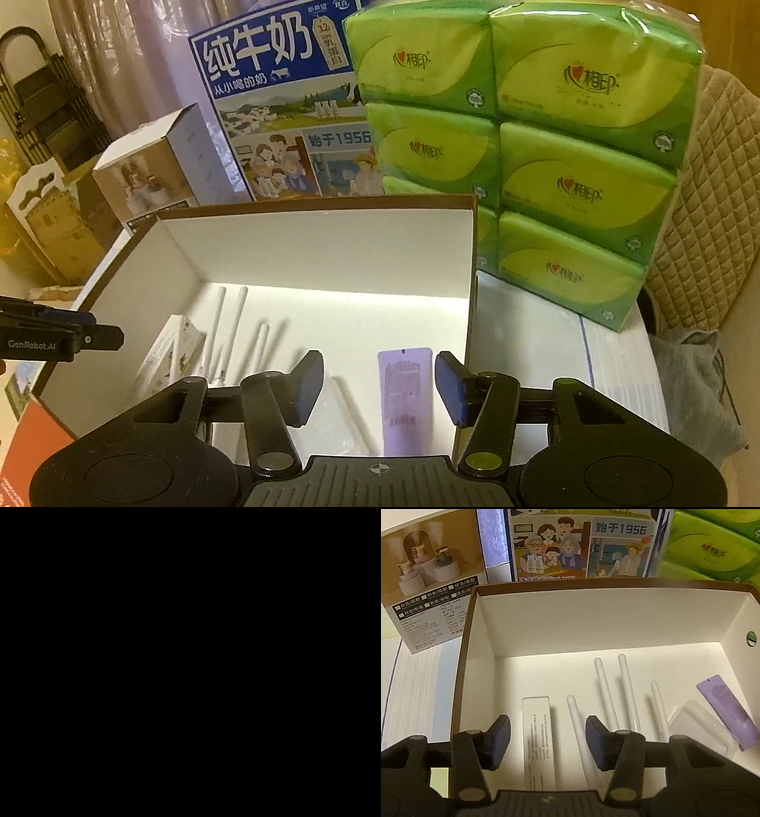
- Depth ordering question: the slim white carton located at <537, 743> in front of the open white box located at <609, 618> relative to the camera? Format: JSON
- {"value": true}
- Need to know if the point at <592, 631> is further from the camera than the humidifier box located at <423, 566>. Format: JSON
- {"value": true}
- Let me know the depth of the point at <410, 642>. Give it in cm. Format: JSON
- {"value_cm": 29.8}
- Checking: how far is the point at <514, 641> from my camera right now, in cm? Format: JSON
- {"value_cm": 29.8}
